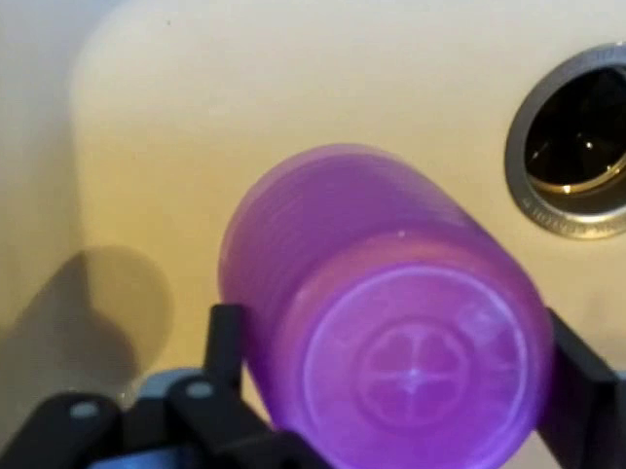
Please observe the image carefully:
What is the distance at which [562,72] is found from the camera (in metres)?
0.41

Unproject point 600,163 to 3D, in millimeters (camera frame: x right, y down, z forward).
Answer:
(168, -41, 443)

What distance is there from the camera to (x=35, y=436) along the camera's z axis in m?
0.10

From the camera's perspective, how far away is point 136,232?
0.41 metres

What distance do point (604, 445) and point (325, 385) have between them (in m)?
0.05

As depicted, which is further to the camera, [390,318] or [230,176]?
[230,176]

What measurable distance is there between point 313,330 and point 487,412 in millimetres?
40

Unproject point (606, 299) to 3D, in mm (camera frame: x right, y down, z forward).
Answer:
(182, 41, 466)

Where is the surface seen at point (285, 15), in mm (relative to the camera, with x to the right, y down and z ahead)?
(-15, -112, 372)

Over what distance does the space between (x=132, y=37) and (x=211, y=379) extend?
0.924ft

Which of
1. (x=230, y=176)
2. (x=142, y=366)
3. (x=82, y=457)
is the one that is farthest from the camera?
(x=142, y=366)

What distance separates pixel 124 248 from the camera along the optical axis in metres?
0.41

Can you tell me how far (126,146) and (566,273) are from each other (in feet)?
0.91

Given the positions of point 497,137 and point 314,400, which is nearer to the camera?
point 314,400

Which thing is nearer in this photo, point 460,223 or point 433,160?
point 460,223

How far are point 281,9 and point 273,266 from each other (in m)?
0.25

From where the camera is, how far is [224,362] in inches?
5.17

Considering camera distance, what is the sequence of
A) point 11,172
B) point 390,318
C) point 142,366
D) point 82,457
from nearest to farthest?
point 82,457
point 390,318
point 11,172
point 142,366

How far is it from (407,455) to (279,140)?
0.27 meters

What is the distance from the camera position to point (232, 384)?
0.12 meters

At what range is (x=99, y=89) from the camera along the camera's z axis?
372mm

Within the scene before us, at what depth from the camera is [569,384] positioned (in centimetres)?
14.1

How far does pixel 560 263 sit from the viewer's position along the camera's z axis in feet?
1.49
